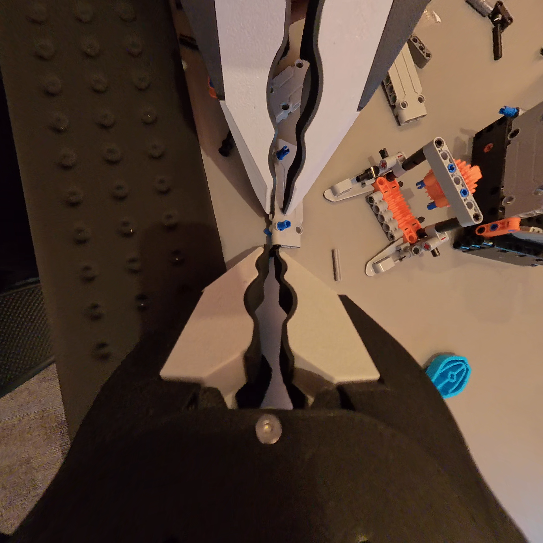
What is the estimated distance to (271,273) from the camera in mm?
160

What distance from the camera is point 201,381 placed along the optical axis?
2.47 inches

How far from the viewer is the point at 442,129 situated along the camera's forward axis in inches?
7.56

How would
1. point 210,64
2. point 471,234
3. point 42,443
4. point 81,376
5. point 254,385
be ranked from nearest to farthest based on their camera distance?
1. point 210,64
2. point 81,376
3. point 254,385
4. point 471,234
5. point 42,443

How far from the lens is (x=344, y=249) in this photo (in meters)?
0.171

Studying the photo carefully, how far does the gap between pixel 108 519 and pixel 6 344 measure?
26.8 cm

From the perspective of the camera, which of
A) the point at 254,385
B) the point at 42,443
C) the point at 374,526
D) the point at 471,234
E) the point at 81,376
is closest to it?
the point at 374,526

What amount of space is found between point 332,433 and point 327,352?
24mm

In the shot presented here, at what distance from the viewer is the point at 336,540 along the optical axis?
36mm

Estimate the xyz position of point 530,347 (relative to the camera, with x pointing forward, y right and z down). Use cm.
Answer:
(19.0, 21.6, 6.3)

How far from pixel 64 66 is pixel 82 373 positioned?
174mm

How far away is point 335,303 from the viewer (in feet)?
0.294

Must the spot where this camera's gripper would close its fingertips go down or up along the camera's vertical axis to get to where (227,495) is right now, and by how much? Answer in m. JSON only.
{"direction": "down", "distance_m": 0.055}

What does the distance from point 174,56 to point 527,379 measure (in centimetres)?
35.8

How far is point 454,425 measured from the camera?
54 mm

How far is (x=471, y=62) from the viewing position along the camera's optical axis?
0.662 ft

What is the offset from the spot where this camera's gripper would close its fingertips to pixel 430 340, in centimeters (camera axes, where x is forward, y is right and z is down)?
(2.4, 12.2, 6.8)

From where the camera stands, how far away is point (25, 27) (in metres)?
0.129

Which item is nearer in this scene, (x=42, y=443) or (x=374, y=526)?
(x=374, y=526)

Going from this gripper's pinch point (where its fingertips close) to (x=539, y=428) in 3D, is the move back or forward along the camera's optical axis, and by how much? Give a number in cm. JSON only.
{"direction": "forward", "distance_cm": 3.3}

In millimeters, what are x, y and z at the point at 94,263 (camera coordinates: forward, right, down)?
(127, -98, -5)

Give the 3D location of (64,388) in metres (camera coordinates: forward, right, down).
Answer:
(0.121, -0.110, 0.062)

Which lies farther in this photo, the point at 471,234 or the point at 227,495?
the point at 471,234

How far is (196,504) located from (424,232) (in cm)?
19.2

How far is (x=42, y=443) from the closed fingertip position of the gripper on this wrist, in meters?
1.093

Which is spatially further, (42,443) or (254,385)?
(42,443)
